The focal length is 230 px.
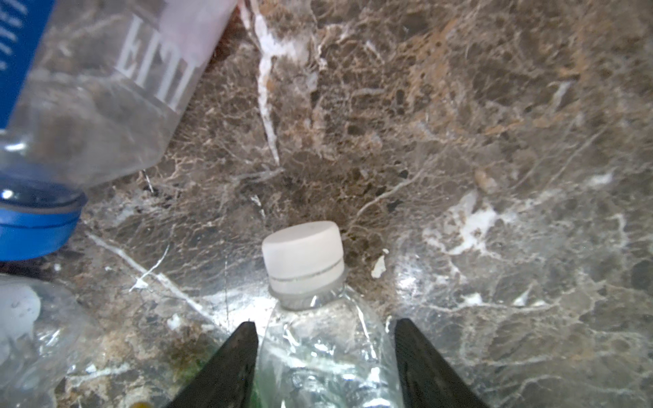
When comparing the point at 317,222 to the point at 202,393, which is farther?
the point at 317,222

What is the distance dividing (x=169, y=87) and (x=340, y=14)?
0.266ft

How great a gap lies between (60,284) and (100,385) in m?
0.060

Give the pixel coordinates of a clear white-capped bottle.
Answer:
(303, 254)

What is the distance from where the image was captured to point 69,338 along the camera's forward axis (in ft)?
0.418

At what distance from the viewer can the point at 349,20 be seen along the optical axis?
0.095 meters

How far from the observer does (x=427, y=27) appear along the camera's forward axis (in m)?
0.094

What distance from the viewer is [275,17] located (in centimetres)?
9.6

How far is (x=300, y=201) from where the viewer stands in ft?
0.356

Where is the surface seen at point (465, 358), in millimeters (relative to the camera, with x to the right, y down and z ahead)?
(71, 76, 117)

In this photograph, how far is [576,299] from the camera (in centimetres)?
10.9

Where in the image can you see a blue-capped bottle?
(38, 218)

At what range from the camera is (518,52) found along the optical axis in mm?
93

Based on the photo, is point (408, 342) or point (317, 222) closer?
point (408, 342)

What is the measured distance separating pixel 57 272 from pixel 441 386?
7.31 inches

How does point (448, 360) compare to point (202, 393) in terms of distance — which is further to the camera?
point (448, 360)

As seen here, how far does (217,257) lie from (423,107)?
0.387ft

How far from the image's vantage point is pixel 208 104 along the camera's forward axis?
104 millimetres

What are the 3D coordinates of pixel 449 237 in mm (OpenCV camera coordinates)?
(58, 16, 107)
